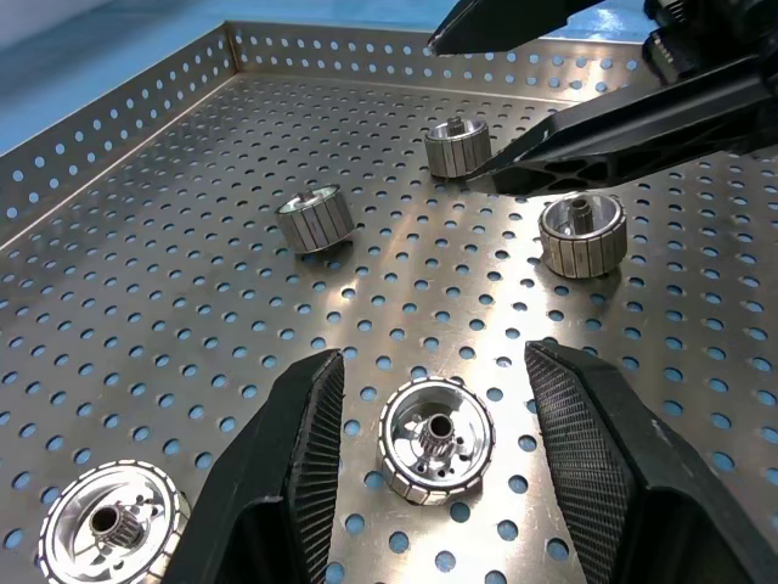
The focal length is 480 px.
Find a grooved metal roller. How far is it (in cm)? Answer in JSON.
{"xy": [457, 145], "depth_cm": 26.4}
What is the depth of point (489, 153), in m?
0.278
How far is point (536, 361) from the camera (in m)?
0.109
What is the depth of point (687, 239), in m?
0.227
